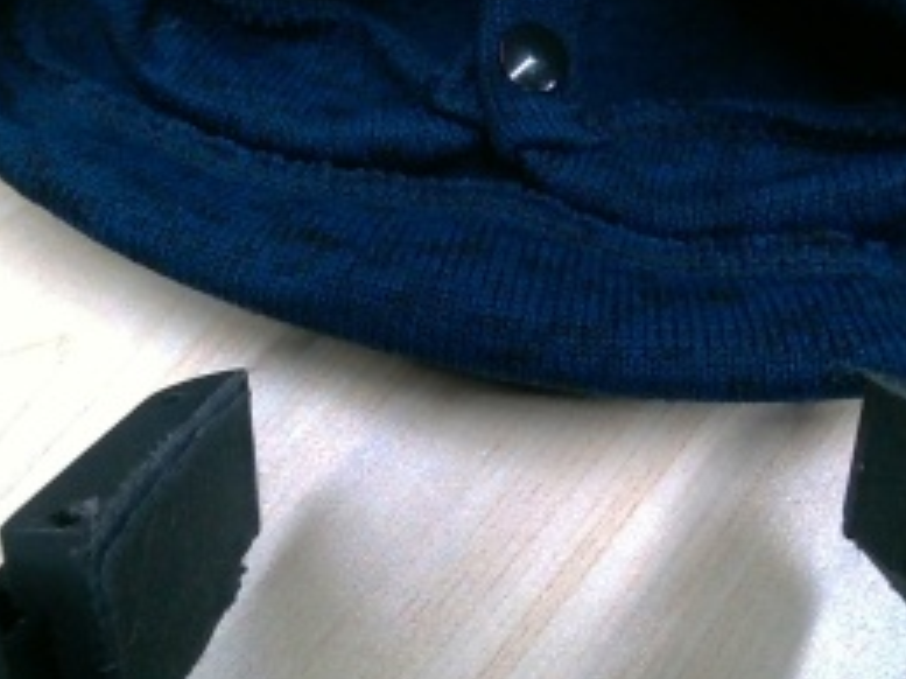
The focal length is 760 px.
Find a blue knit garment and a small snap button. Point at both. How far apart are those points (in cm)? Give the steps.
Blue knit garment: at (809, 194), depth ≈ 11.8 cm
Small snap button: at (533, 57), depth ≈ 12.7 cm
Difference in the image plane ≈ 4.9 cm
Depth difference = 12.7 - 11.8 = 0.9 cm
Distance = √(difference in the image plane² + depth difference²) = √(4.9² + 0.9²) = 5.0 cm
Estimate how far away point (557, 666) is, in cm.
11.2
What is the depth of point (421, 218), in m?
0.117
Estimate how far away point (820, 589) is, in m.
0.116
